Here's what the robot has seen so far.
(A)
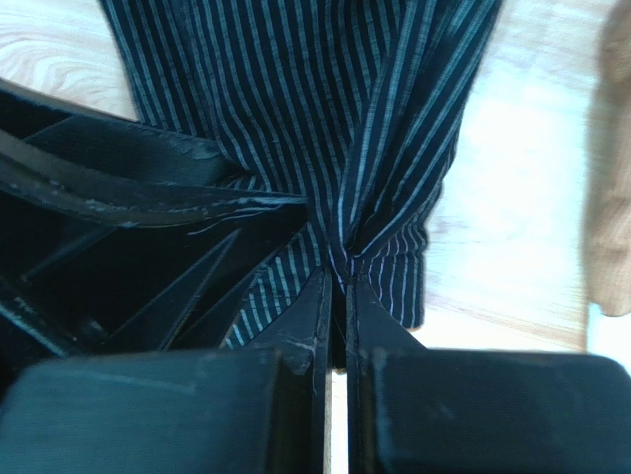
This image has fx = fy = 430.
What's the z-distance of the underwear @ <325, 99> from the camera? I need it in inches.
6 inches
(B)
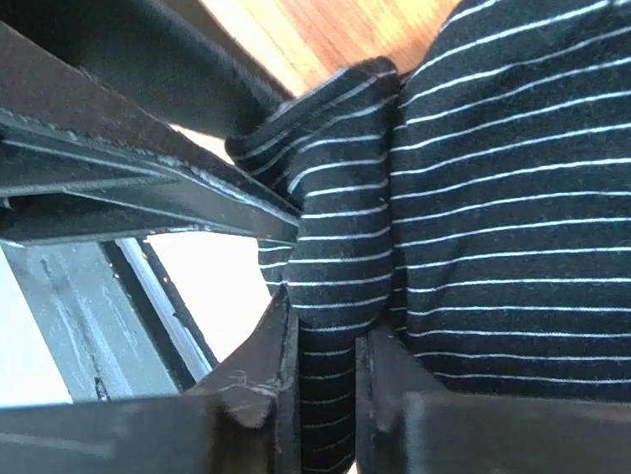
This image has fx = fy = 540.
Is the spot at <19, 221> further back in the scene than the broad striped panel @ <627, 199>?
yes
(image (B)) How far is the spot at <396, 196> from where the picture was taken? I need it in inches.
5 inches
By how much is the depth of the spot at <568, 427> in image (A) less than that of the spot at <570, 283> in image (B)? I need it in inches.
3 inches
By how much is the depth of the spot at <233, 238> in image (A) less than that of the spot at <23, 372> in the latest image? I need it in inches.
11 inches
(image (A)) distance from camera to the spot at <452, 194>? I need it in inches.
7 inches
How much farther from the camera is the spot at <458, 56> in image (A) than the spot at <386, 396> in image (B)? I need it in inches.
2 inches
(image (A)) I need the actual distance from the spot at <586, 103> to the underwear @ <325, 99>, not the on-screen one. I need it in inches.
4 inches
